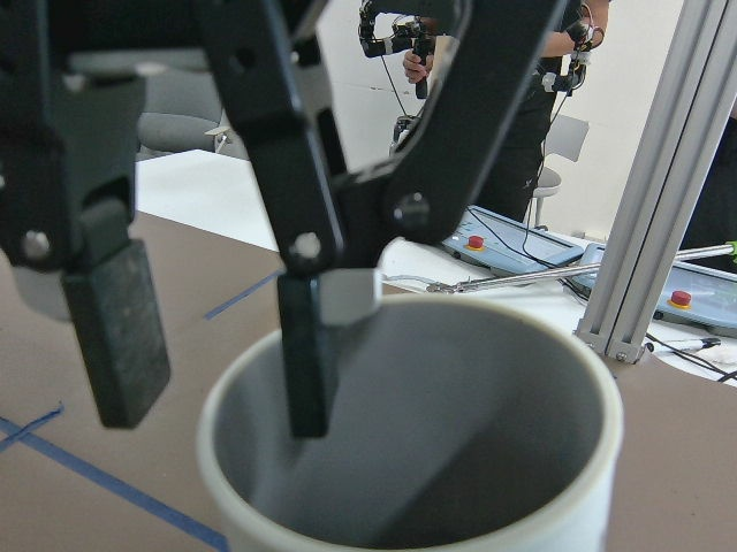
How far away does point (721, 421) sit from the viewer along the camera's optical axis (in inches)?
19.74

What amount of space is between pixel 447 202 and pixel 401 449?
2.91 inches

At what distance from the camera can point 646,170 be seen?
1.608 feet

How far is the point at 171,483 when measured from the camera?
0.37 m

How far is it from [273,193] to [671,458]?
45.8 centimetres

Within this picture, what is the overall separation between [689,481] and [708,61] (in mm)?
345

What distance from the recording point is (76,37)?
0.367 ft

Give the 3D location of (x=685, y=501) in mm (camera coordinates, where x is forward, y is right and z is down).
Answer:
(405, 241, 174)

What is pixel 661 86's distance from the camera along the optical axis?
46.2 cm

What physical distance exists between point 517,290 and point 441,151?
0.86 metres

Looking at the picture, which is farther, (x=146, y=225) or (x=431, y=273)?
(x=431, y=273)

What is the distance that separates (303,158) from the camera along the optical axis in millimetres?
127

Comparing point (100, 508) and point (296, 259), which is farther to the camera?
point (100, 508)

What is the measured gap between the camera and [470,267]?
1020 mm

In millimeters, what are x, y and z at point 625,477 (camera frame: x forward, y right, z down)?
(423, 203, 162)

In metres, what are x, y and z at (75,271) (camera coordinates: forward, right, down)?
(0.132, -0.073, -0.001)

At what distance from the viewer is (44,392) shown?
1.461ft

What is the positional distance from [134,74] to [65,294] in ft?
0.19

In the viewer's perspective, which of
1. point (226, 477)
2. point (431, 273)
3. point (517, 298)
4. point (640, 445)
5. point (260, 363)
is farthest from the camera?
point (431, 273)

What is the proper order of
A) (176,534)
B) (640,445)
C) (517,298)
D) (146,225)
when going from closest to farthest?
1. (176,534)
2. (640,445)
3. (146,225)
4. (517,298)

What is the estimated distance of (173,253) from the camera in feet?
2.34
